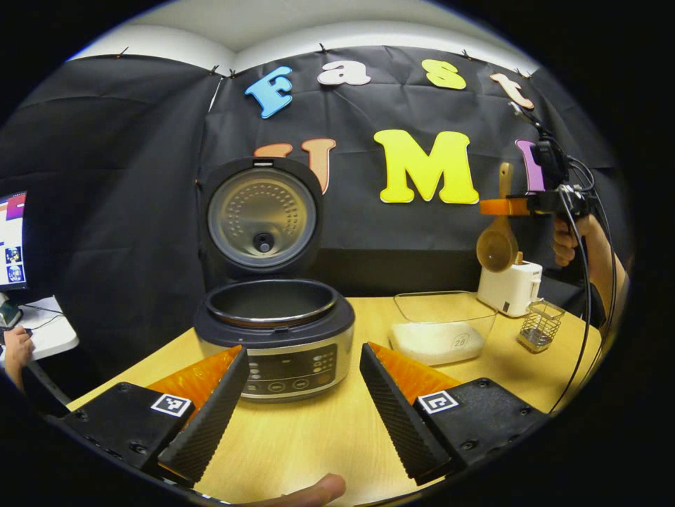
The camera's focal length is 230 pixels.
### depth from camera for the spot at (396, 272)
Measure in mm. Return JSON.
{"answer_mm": 671}

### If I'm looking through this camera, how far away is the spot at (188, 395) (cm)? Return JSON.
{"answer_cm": 6.3}

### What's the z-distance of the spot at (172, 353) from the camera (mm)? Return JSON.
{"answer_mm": 286}

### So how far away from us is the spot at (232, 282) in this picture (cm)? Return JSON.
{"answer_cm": 36.1}

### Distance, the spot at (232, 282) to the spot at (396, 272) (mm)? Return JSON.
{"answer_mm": 482}

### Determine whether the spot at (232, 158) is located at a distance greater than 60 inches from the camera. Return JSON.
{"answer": false}

